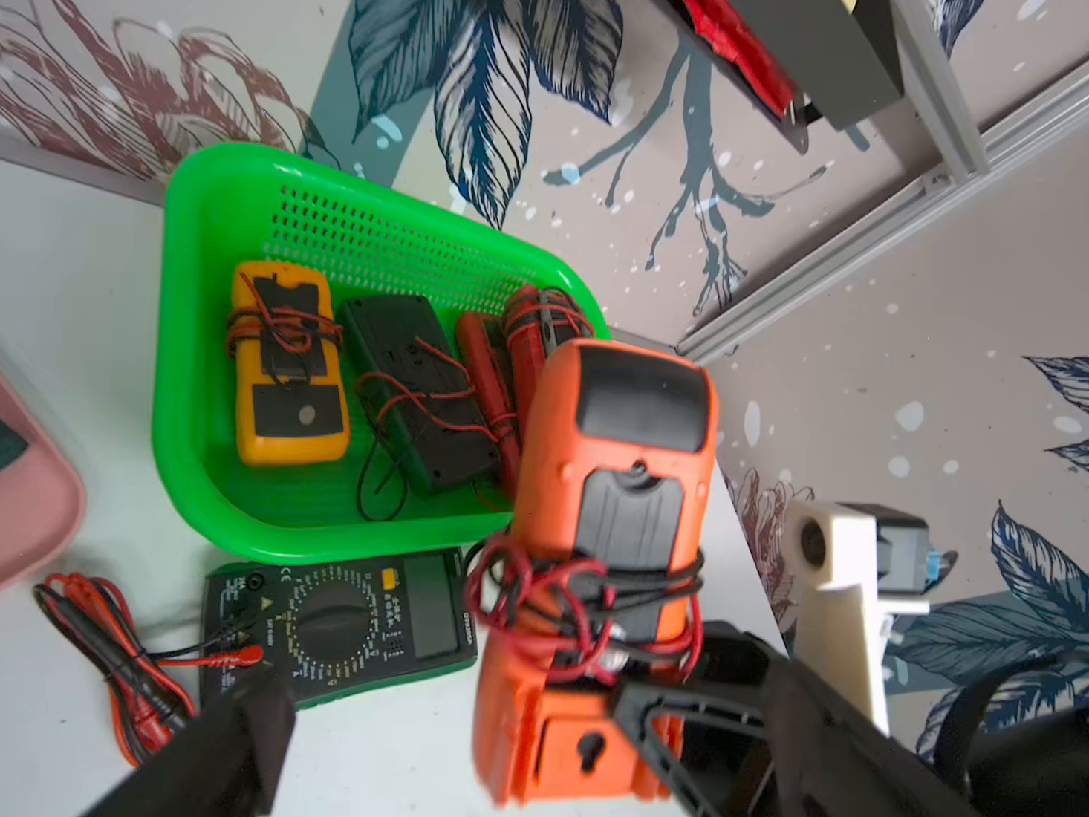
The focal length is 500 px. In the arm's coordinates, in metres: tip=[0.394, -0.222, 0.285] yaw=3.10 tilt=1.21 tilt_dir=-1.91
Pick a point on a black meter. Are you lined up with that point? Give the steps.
Black meter: pixel (367, 623)
Spot straight below the gripper: (216, 756)
Gap right in the image: about 0.060 m
Gap up in the image: about 0.067 m
Image right, in the arm's axes = (cos(yaw), sin(yaw)) = (cos(3.10), sin(3.10)) = (-0.999, 0.042)
Image up, in the arm's axes = (-sin(yaw), cos(yaw)) = (-0.042, -0.999)
Move = gap right * image right + gap up * image up = 0.060 * (-0.999, 0.042) + 0.067 * (-0.042, -0.999) = (-0.063, -0.064) m
Goal = tip + move = (0.394, -0.222) + (-0.063, -0.064) = (0.331, -0.286) m
Distance to move = sqrt((-0.063)^2 + (-0.064)^2) = 0.090 m
Lined up (within 0.02 m)? 0.090 >= 0.02, so no
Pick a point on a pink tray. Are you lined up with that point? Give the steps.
Pink tray: pixel (5, 527)
Spot straight below the gripper: (216, 756)
Gap right in the image: about -0.127 m
Gap up in the image: about 0.087 m
Image right, in the arm's axes = (cos(yaw), sin(yaw)) = (cos(3.10), sin(3.10)) = (-0.999, 0.042)
Image up, in the arm's axes = (-sin(yaw), cos(yaw)) = (-0.042, -0.999)
Move = gap right * image right + gap up * image up = -0.127 * (-0.999, 0.042) + 0.087 * (-0.042, -0.999) = (0.123, -0.092) m
Goal = tip + move = (0.394, -0.222) + (0.123, -0.092) = (0.517, -0.314) m
Distance to move = sqrt(0.123^2 + (-0.092)^2) = 0.154 m
Lined up (within 0.02 m)? 0.154 >= 0.02, so no
